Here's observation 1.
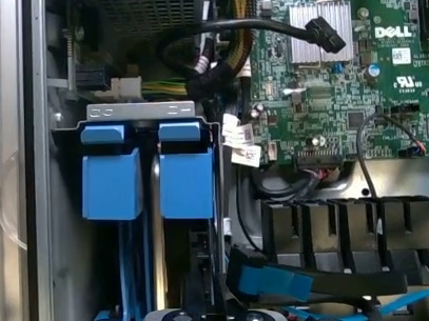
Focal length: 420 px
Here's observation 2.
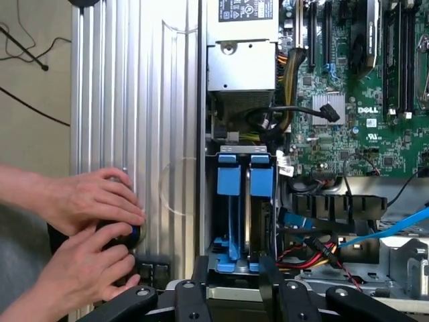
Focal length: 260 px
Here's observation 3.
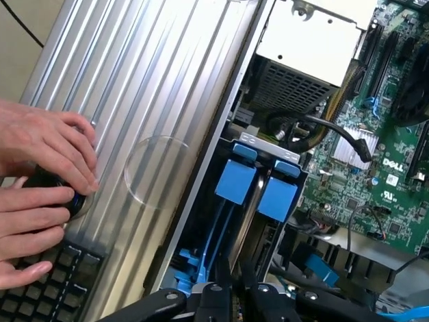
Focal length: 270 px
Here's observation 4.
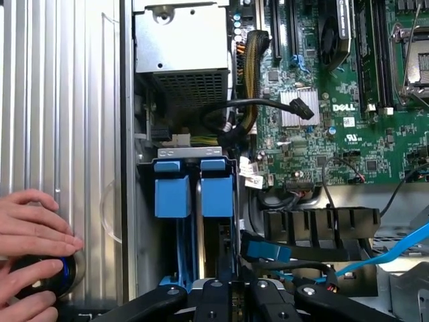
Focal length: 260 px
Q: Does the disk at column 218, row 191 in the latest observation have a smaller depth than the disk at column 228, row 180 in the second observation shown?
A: yes
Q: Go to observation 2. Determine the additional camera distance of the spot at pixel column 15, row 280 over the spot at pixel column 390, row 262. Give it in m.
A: 0.152 m
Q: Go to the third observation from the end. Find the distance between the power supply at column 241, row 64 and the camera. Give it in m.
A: 0.248 m
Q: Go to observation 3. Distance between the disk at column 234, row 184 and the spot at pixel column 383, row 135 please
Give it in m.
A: 0.250 m
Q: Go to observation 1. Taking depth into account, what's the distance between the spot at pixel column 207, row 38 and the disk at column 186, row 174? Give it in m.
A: 0.169 m
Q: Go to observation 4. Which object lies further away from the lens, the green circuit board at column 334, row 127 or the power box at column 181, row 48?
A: the green circuit board
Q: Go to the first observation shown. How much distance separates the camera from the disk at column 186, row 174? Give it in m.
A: 0.171 m
